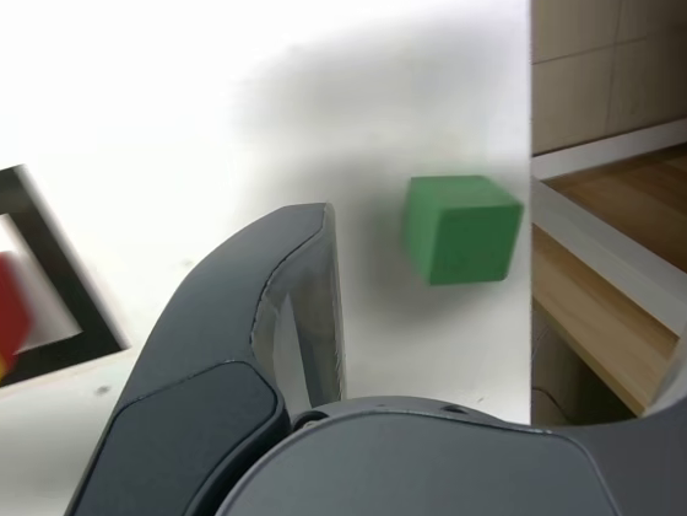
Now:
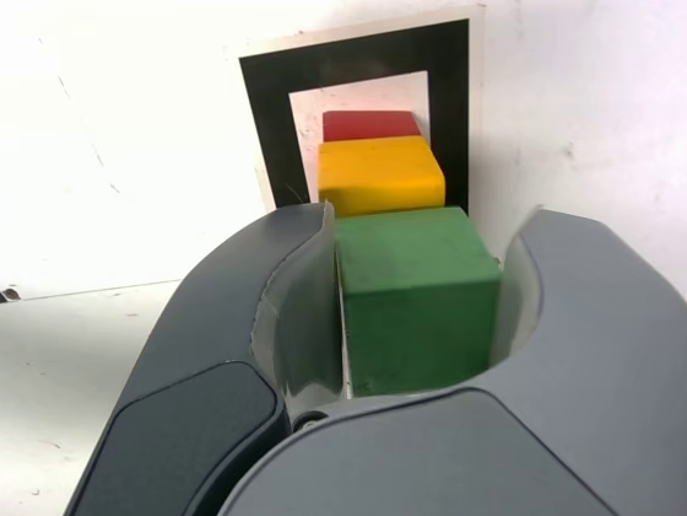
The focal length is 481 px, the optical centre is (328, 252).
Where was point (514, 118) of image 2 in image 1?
[117, 242]
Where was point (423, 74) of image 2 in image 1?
[2, 217]
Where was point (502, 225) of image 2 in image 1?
hidden
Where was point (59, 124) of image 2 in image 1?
out of view
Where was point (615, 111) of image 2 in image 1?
[214, 221]
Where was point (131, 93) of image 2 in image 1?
out of view
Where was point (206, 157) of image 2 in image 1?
out of view
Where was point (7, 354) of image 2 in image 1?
out of view
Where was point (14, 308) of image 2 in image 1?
out of view
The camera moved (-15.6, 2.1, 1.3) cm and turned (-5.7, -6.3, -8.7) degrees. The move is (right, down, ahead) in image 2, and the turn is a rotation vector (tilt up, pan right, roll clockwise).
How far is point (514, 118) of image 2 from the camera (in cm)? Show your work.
Same point in image 1: (117, 242)
Lens distortion: small
Corrected for the turn = (117, 242) rotated by (5.7, 6.3, 8.7) degrees = (183, 168)
Shift in x = 183 - 514 = -331 px
Pixels from centre = 183 - 328 = -145 px
Depth = (focal length * move right - pixels from centre * move ahead) / shift = (481 * (-15.6) - (-145) * 1.3) / (-331) = (-7503.6 - (-188.5)) / (-331) = -7315.1 / (-331) = 22.1 cm
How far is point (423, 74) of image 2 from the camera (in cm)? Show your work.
Same point in image 1: (2, 217)
Lens distortion: small
Corrected for the turn = (2, 217) rotated by (5.7, 6.3, 8.7) degrees = (81, 129)
Shift in x = 81 - 423 = -342 px
Pixels from centre = 81 - 328 = -247 px
Depth = (focal length * move right - pixels from centre * move ahead) / shift = (481 * (-15.6) - (-247) * 1.3) / (-342) = (-7503.6 - (-321.1)) / (-342) = -7182.5 / (-342) = 21.0 cm
